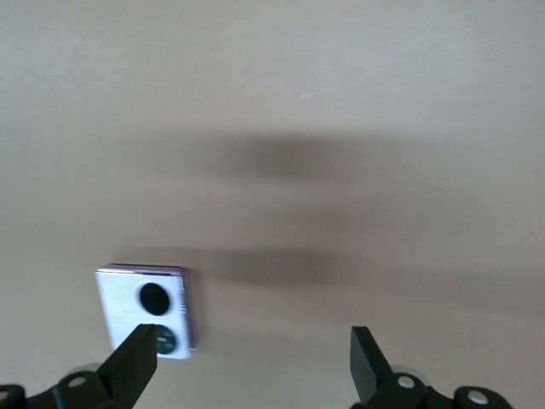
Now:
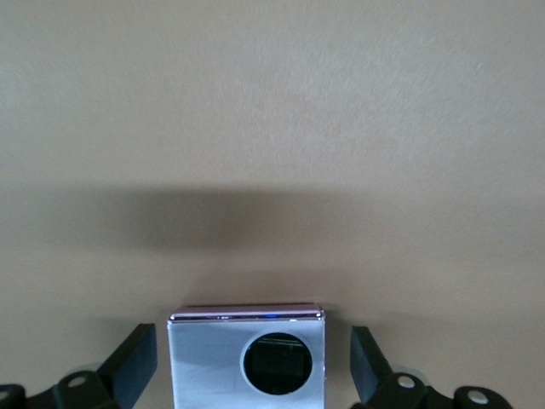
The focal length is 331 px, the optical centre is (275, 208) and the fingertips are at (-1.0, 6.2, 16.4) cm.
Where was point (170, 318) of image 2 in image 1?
[97, 271]
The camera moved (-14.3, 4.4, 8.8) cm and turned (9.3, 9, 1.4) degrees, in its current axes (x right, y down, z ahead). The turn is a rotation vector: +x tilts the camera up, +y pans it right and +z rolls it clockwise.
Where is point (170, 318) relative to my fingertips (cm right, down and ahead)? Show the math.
Same point in image 1: (97, 271)
Lens distortion: small
With the camera's turn undone = (97, 271) rotated by (-9.3, -9, -1.4) degrees = (14, 345)
Parallax in x = 14 - 170 = -156 px
Pixels from centre = 14 - 275 = -261 px
Depth = (focal length · move right - pixels from centre · move ahead) / parallax = (331 · (-14.3) - (-261) · 8.8) / (-156) = (-4733.3 - (-2296.8)) / (-156) = -2436.5 / (-156) = 15.6 cm
Right of the camera = (x - centre x) · depth / focal length = (170 - 275) · 15.6 / 331 = -4.9 cm
Down from the camera = (y - centre y) · depth / focal length = (318 - 208) · 15.6 / 331 = 5.2 cm
From the fingertips = (right, down, depth) - fingertips = (-4.9, 5.2, 15.6) - (-1.0, 6.2, 16.4) = (-3.9, -1.0, -0.8) cm
Would the fingertips close on that exact spot? maybe
